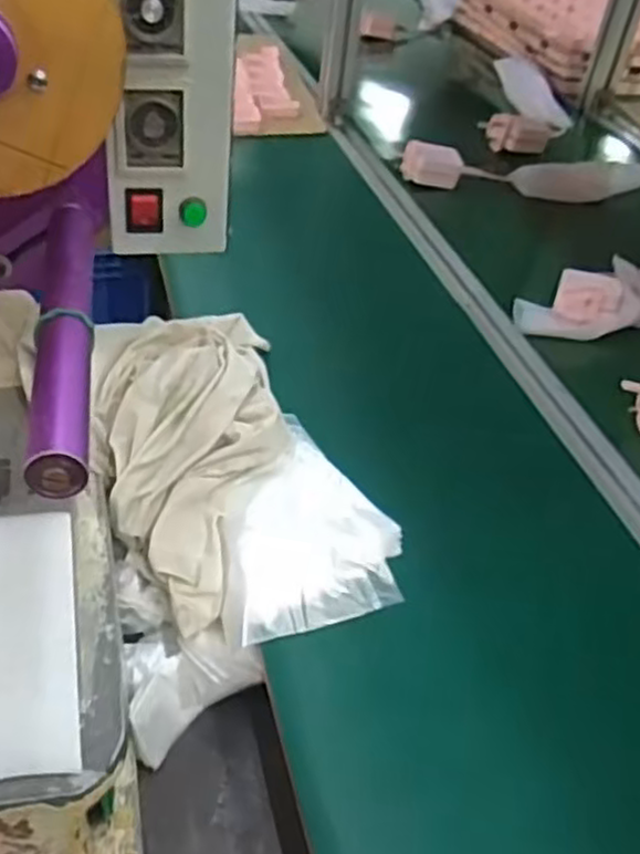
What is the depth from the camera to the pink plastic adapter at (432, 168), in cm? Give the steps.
Edges: (400, 159), (463, 172)
True size parallel to the image plane ≈ 8.8 cm
Size in the image = √((463 − 400)² + (172 − 159)²) = 64 px
Focal length ≈ 800 px
Depth = focal length × true size ÷ size in the image = 800 × 8.8 ÷ 64 = 110.0 cm
